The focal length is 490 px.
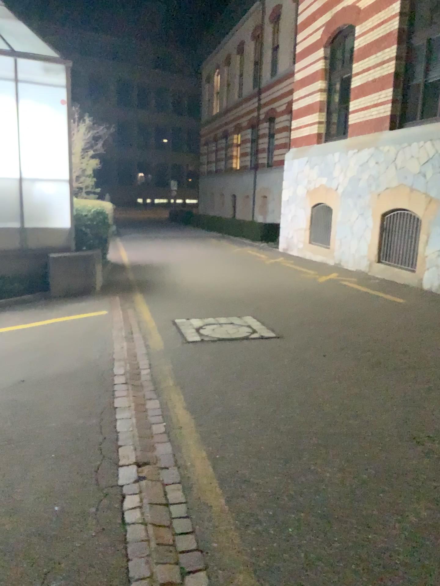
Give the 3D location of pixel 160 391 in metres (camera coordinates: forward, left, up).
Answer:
(3.89, 0.47, -0.83)

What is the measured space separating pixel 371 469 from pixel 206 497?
0.97m

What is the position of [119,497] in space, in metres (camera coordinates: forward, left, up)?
(2.49, 0.51, -1.07)

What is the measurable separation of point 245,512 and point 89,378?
2.10 metres

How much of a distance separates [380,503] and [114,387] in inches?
86.1

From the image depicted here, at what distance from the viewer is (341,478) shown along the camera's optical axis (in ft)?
8.84

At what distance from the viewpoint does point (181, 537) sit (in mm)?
2213

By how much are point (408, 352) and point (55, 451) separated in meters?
3.46

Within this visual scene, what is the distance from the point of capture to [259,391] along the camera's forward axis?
154 inches

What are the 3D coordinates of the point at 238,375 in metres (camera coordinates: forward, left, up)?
(4.26, -0.17, -0.77)

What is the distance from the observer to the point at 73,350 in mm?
4773

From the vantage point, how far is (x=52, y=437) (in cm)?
310

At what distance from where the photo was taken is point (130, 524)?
7.48ft

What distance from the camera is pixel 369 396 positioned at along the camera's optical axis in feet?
12.6

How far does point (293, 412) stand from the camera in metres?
3.55

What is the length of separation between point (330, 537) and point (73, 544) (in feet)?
3.76

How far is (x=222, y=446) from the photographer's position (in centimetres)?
305
